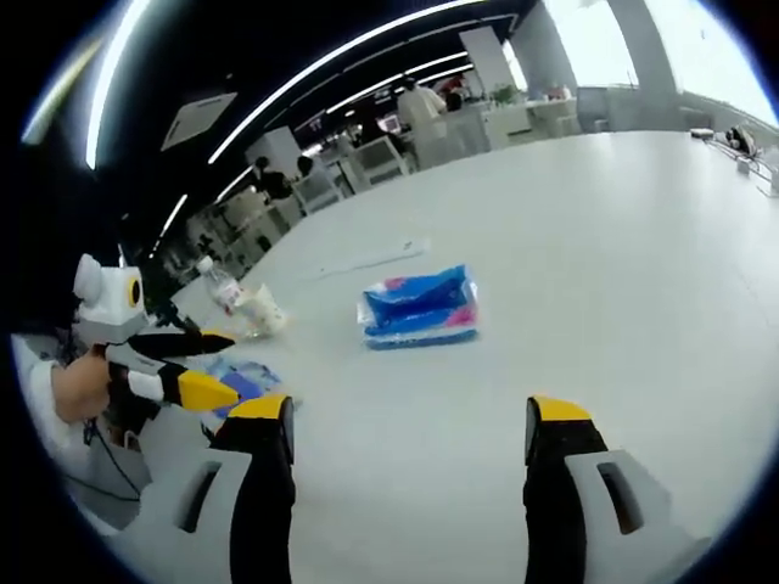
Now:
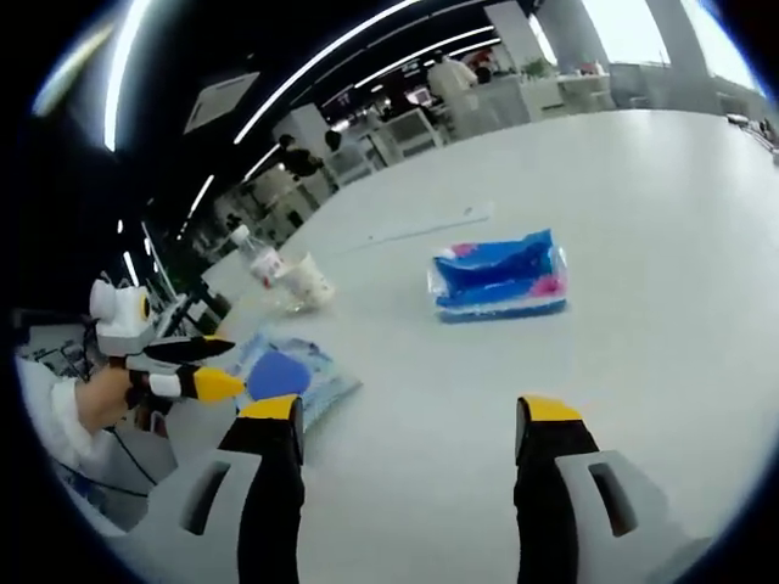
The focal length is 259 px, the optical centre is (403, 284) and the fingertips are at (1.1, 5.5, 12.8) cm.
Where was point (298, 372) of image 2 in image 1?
[252, 391]
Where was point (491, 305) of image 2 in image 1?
[410, 334]
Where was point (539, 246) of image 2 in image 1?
[453, 281]
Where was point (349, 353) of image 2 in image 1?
[296, 376]
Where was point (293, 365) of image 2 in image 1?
[249, 385]
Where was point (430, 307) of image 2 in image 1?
[360, 336]
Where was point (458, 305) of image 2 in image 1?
[383, 334]
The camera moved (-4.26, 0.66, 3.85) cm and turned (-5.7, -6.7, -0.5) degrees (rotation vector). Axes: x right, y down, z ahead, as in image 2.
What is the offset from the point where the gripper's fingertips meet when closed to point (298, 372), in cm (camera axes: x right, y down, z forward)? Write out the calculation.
Same point in image 1: (252, 391)
Lens distortion: too large to triangulate
Depth by eye ≈ 26.8 cm
Right of the camera ≈ -12.0 cm
Down from the camera ≈ 10.2 cm
Offset = (right, down, depth) - fingertips = (-12.0, 10.2, 26.8) - (1.1, 5.5, 12.8) = (-13.1, 4.7, 14.0) cm
Between the fingers? no
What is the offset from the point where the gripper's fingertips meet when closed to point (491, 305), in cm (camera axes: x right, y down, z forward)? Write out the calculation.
Same point in image 1: (410, 334)
Lens distortion: small
Corrected for the turn = (410, 334) rotated by (5.7, 6.7, 0.5) degrees = (440, 308)
Disparity in x = 440 - 491 = -51 px
Pixels from centre = 440 - 403 = 37 px
Depth = (focal length · move right - pixels from centre · move ahead) / disparity = (259 · (-4.26) - 37 · 3.85) / (-51) = (-1103.34 - 142.45) / (-51) = -1245.79 / (-51) = 24.4 cm
Right of the camera ≈ 8.6 cm
Down from the camera ≈ 2.1 cm
Offset = (right, down, depth) - fingertips = (8.6, 2.1, 24.4) - (1.1, 5.5, 12.8) = (7.5, -3.4, 11.6) cm
Between the fingers? no
